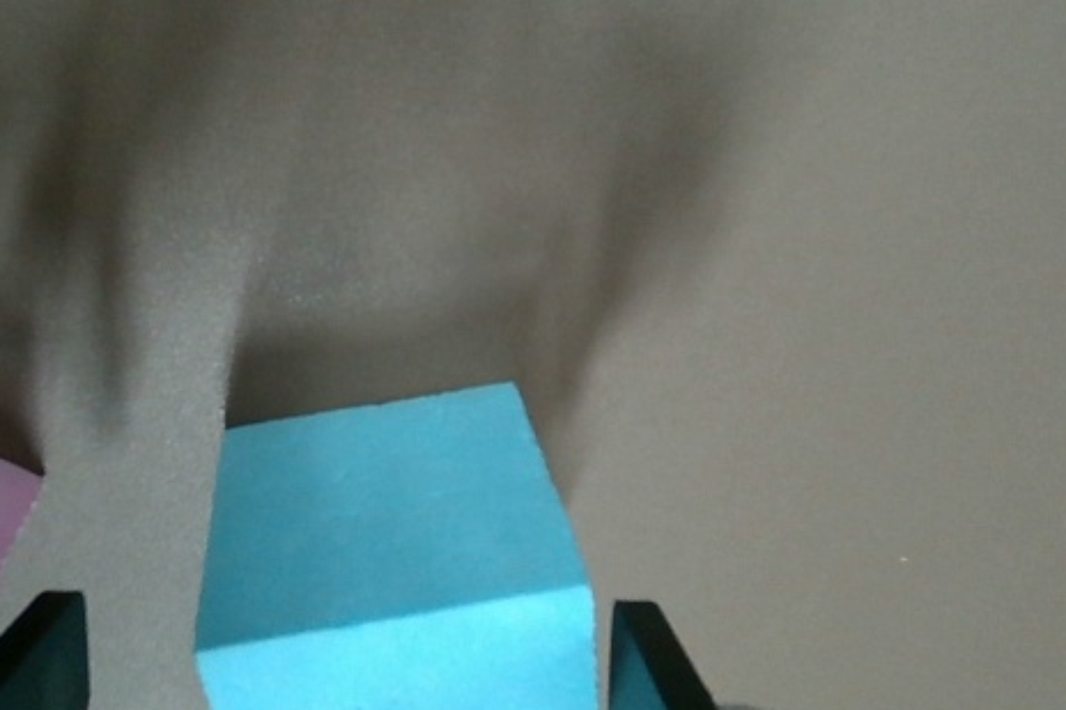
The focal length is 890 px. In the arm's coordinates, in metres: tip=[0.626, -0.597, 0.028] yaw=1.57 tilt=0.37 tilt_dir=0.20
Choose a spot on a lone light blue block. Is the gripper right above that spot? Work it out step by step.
Lone light blue block: pixel (400, 633)
Going straight down, the gripper lands at: (351, 645)
Error right in the picture ≈ 0.008 m
Error up in the picture ≈ 0.026 m
Picture right, in the arm's axes = (cos(yaw), sin(yaw)) = (cos(1.57), sin(1.57)) = (0.001, 1.000)
Picture up, in the arm's axes = (-sin(yaw), cos(yaw)) = (-1.000, 0.001)
Move = error right × picture right + error up × picture up = 0.008 × (0.001, 1.000) + 0.026 × (-1.000, 0.001) = (-0.026, 0.008) m
Target = tip + move = (0.626, -0.597) + (-0.026, 0.008) = (0.600, -0.589) m
Distance to move = √((-0.026)² + 0.008²) = 0.027 m
Lined up (within 0.02 m)? 0.027 ≥ 0.02, so no
